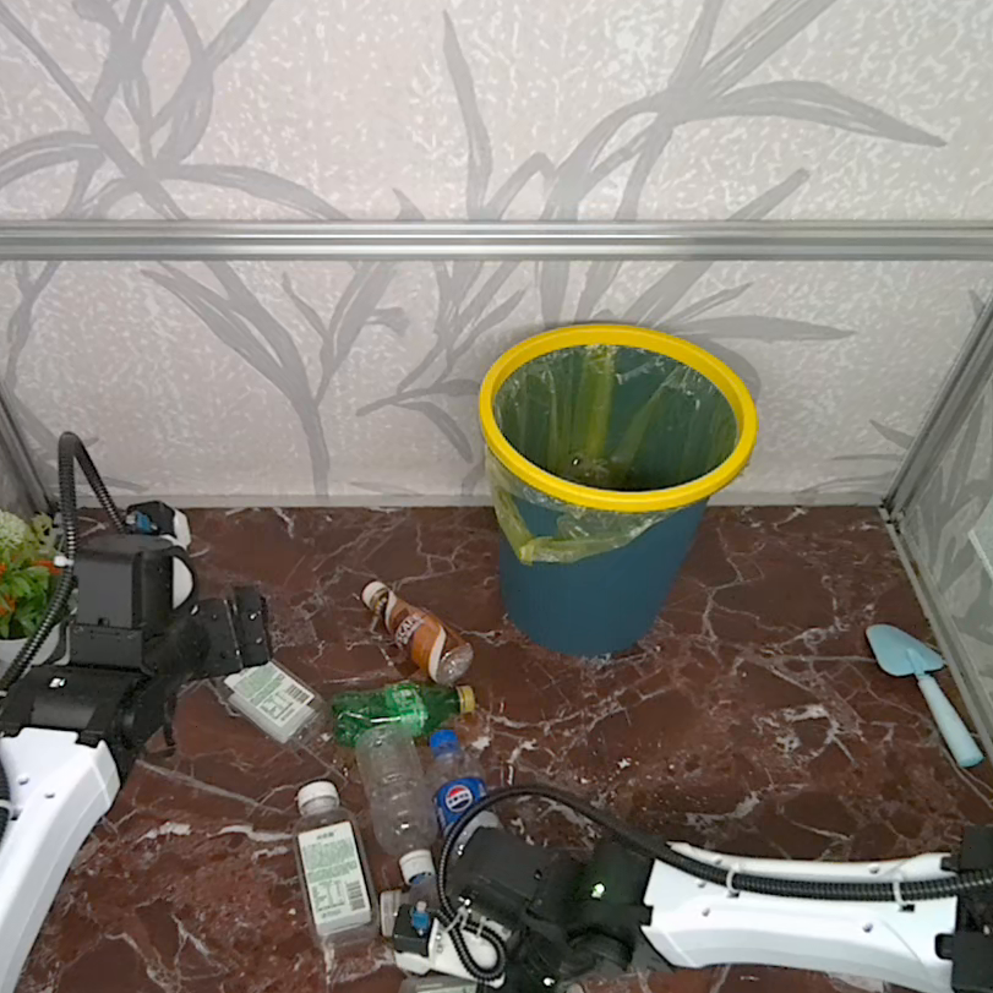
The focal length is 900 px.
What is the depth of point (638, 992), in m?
0.835
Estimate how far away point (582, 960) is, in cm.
60.1
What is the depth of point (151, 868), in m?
0.915
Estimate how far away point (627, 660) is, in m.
1.081
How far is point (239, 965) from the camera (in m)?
0.851
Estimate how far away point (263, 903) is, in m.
0.889
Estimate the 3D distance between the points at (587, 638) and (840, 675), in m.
0.300
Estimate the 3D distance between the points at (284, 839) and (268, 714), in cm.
13.4
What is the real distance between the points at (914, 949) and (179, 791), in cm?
72.8
